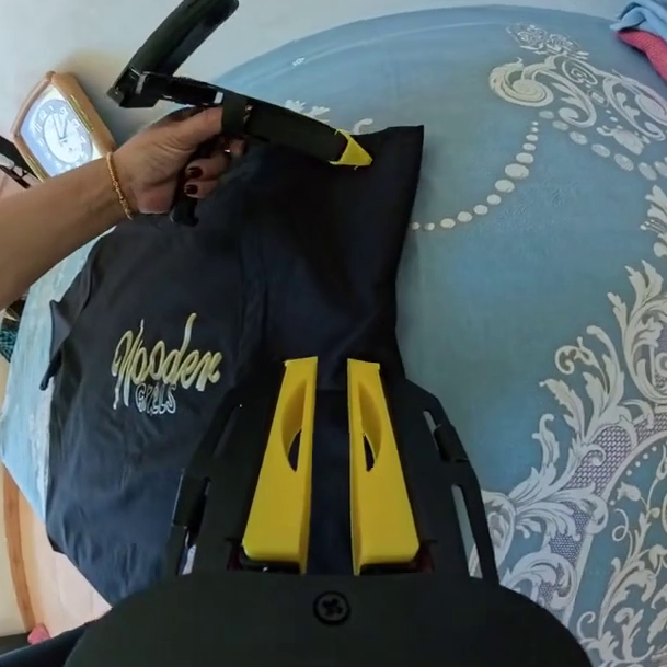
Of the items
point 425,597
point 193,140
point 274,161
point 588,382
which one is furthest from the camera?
point 274,161

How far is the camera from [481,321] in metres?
0.195

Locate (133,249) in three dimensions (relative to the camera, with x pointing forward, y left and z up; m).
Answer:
(0.408, 0.307, 0.138)

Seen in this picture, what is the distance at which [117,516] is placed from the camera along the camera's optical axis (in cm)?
25.8

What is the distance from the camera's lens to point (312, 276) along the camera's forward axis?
0.242 metres

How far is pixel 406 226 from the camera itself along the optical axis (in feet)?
0.780

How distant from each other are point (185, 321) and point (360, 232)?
20.1 cm

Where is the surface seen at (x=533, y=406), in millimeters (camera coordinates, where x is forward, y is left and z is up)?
(164, -126, -43)

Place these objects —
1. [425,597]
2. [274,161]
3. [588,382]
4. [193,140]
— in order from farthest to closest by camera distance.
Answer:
[274,161]
[193,140]
[588,382]
[425,597]

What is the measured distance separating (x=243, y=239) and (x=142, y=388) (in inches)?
7.94

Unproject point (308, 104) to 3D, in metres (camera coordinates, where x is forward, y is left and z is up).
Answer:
(0.362, 0.034, 0.318)

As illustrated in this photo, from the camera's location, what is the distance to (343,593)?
4.1 centimetres

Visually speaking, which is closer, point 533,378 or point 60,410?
point 533,378

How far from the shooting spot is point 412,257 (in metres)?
0.232

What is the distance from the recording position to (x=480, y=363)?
187mm

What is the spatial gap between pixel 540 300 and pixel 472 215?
0.087 m

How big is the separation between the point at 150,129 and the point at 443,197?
0.808 feet

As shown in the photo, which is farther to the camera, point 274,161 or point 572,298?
point 274,161

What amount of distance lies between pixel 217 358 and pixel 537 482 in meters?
0.270

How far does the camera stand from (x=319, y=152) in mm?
228

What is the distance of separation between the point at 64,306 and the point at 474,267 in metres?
0.695

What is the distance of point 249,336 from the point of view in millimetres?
261
